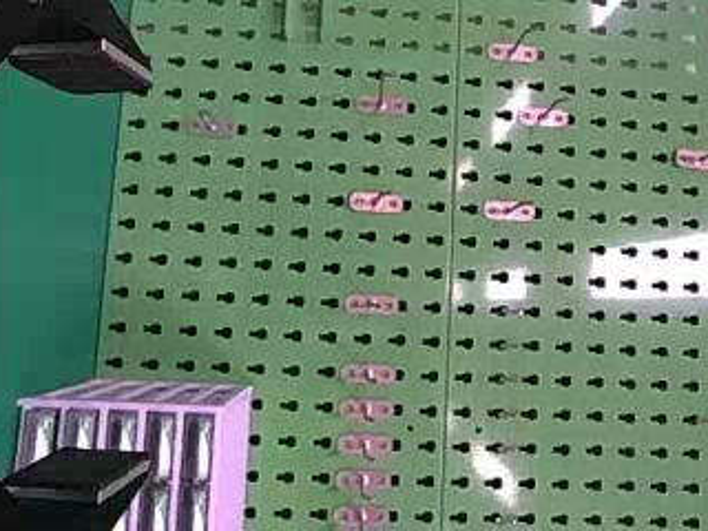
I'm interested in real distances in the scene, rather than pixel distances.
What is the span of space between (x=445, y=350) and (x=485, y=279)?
0.396 ft

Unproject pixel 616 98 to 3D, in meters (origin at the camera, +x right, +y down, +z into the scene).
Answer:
(0.412, -0.262, 0.723)

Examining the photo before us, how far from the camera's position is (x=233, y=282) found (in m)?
0.703

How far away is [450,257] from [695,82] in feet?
1.602

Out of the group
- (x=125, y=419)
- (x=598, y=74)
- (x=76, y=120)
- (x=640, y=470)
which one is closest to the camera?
(x=125, y=419)

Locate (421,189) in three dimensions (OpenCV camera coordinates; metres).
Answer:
(0.102, -0.114, 0.713)

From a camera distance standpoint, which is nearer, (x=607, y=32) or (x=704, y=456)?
(x=704, y=456)

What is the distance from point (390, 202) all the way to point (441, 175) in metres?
0.100

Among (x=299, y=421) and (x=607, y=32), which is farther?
(x=607, y=32)

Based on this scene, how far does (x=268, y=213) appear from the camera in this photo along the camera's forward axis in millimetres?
711

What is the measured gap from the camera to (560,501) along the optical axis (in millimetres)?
676

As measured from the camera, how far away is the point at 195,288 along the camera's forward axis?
0.702 meters

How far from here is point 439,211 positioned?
74.4 cm

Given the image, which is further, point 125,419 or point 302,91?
point 302,91

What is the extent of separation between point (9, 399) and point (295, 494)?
1.214 feet

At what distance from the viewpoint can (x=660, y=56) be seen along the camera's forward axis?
2.390 feet

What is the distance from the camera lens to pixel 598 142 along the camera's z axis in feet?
2.354

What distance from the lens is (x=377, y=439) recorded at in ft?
2.241

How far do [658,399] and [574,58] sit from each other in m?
0.543

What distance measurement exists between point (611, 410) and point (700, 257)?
27.4cm

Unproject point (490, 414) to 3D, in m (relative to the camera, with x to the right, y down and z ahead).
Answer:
(0.208, 0.227, 0.712)

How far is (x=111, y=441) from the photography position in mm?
538

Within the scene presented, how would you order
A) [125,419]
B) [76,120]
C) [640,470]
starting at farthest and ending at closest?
1. [640,470]
2. [76,120]
3. [125,419]
